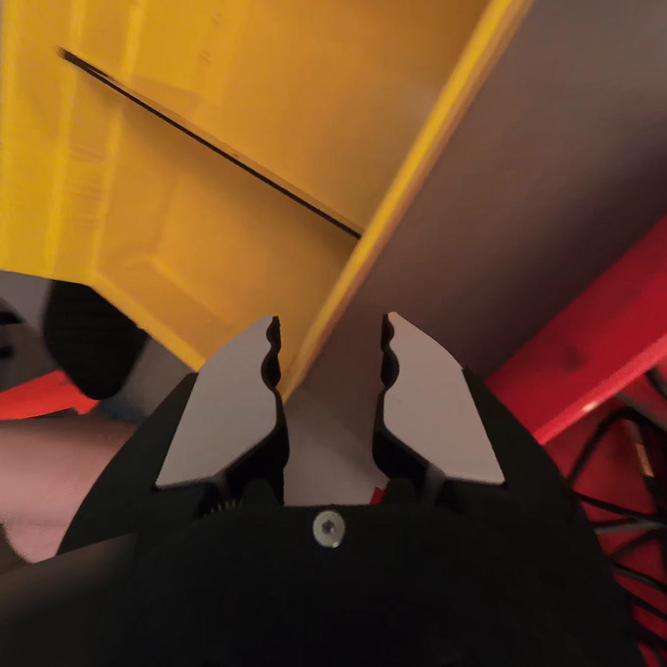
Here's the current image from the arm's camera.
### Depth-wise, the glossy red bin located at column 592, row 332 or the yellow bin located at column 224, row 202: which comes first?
the glossy red bin

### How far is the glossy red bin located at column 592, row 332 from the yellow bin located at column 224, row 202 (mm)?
250 mm

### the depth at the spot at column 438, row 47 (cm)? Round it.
16 cm

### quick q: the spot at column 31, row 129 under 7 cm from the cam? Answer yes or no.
no

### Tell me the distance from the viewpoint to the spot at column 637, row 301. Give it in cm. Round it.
10 cm

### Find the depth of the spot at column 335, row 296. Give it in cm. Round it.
11 cm

